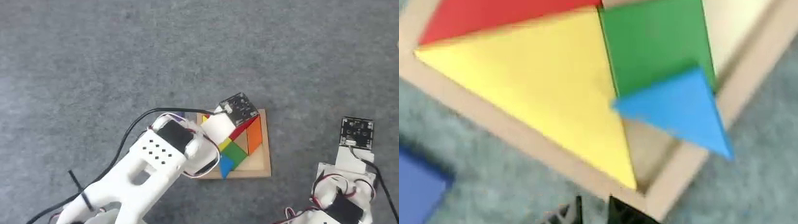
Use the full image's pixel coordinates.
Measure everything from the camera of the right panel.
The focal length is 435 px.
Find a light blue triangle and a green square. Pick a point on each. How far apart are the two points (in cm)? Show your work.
Light blue triangle: at (680, 106), depth ≈ 15.0 cm
Green square: at (655, 38), depth ≈ 15.1 cm
Difference in the image plane ≈ 2.5 cm
Depth difference = 15.1 - 15.0 = 0.1 cm
Straight-line distance = sqrt(difference in the image plane^2 + depth difference^2) = sqrt(2.5^2 + 0.1^2) = 2.5 cm
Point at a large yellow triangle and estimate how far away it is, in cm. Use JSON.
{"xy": [544, 82], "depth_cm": 15.6}
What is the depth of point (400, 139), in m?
0.170
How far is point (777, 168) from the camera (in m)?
0.168
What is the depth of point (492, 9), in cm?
15.2
